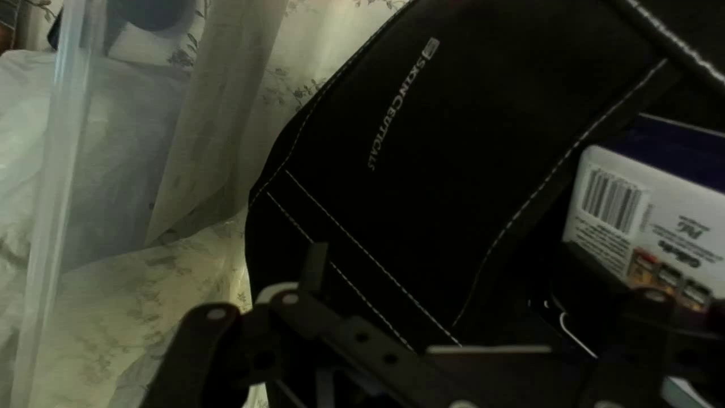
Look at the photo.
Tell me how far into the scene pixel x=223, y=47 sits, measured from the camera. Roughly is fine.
Pixel x=223, y=47 is at a depth of 7 inches.
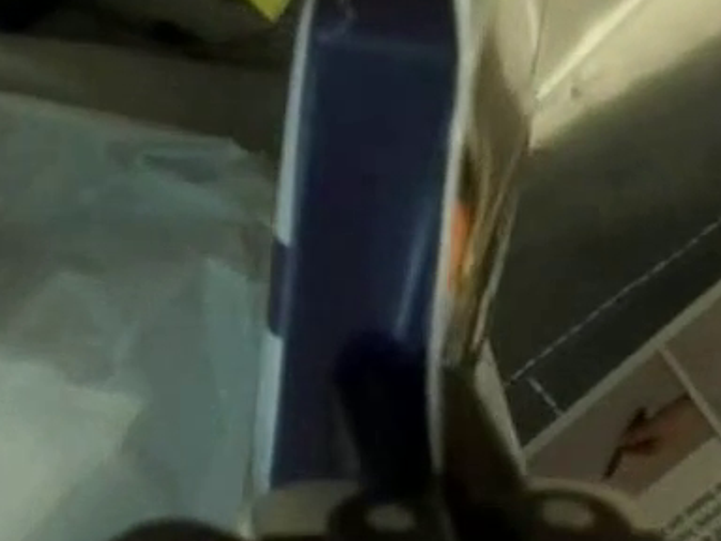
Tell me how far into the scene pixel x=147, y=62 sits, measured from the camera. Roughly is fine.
Pixel x=147, y=62 is at a depth of 13 inches.
